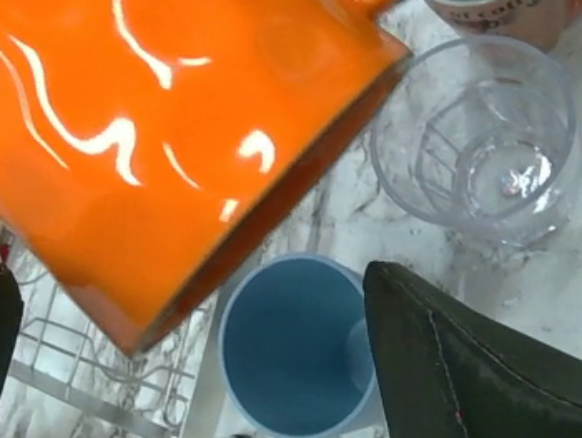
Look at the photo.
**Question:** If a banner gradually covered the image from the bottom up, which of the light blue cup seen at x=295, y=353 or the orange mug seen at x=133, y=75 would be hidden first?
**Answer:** The light blue cup.

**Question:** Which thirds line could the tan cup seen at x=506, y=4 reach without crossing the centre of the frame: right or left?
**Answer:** Right.

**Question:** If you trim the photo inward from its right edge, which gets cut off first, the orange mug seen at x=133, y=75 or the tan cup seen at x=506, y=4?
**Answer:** The tan cup.

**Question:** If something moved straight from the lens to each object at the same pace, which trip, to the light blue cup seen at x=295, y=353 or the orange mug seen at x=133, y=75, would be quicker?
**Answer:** The orange mug.

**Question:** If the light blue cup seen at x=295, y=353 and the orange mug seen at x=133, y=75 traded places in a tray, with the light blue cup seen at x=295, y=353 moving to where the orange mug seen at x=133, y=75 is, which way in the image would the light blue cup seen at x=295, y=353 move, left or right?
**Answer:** Left.

